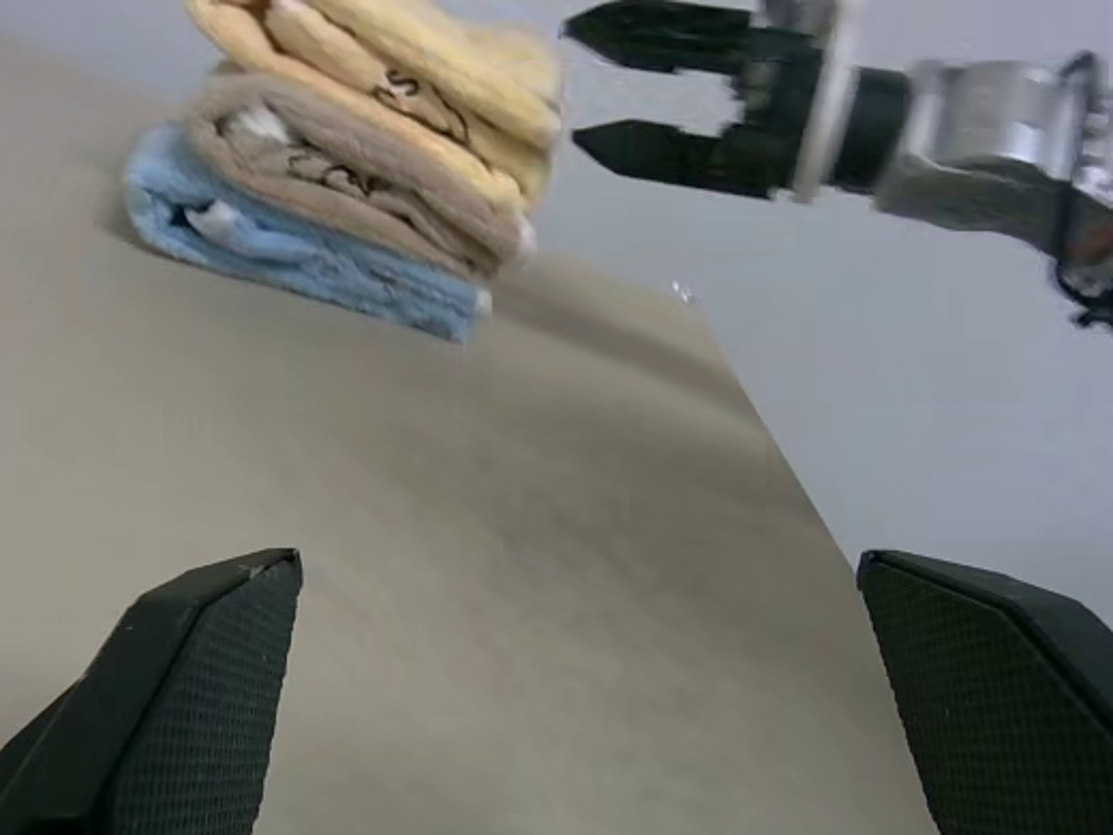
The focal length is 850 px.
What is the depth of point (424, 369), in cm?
37.7
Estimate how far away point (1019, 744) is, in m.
0.07
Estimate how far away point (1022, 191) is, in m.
0.31
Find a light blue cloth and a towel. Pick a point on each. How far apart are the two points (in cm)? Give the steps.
Light blue cloth: at (247, 238), depth ≈ 36.2 cm
Towel: at (300, 28), depth ≈ 35.1 cm
Gap in the image plane ≈ 8.9 cm
Depth gap = 36.2 - 35.1 = 1.1 cm
Distance = sqrt(gap in the image plane^2 + depth gap^2) = sqrt(8.9^2 + 1.1^2) = 9.0 cm
